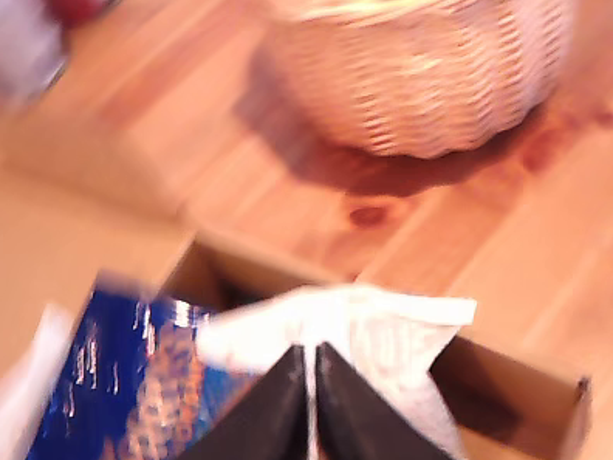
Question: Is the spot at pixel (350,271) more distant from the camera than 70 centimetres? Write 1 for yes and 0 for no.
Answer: 0

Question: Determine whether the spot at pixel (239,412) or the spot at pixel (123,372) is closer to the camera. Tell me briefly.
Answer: the spot at pixel (239,412)

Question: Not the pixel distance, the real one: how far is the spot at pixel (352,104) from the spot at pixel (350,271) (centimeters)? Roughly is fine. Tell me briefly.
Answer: Roughly 10 centimetres in a straight line.

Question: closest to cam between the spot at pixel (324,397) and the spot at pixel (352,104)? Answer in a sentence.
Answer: That would be the spot at pixel (324,397).

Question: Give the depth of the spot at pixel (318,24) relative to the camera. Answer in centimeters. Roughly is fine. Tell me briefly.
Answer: Roughly 36 centimetres.

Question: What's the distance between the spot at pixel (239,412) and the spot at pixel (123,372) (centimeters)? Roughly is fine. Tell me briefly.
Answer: Approximately 23 centimetres.

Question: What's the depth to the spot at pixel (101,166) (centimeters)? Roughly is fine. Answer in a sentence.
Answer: Its depth is about 37 centimetres.

